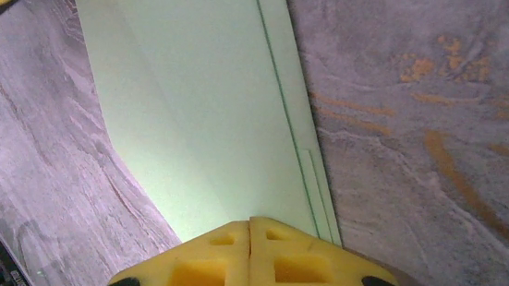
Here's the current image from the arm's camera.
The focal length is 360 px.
- wrist-cam end effector alignment to the paper at (191, 65): Left: 15 millimetres, then up: 40 millimetres
- fingertip approach offset of the paper at (191, 65): 20 millimetres
